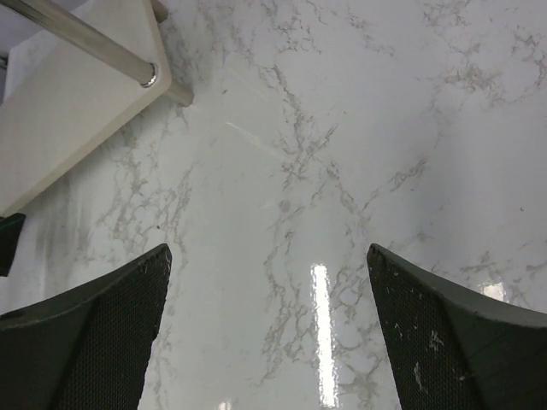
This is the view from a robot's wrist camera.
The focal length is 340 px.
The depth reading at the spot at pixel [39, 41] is 675 millimeters.
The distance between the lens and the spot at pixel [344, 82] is 336 millimeters.
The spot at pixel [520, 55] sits 266 millimeters from the camera.
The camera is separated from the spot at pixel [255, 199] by 367 millimeters.
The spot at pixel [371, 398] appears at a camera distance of 283 millimeters.
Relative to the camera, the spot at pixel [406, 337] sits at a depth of 107 millimeters.
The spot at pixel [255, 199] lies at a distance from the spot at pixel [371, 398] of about 217 millimeters.
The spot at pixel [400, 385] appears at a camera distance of 113 millimeters.
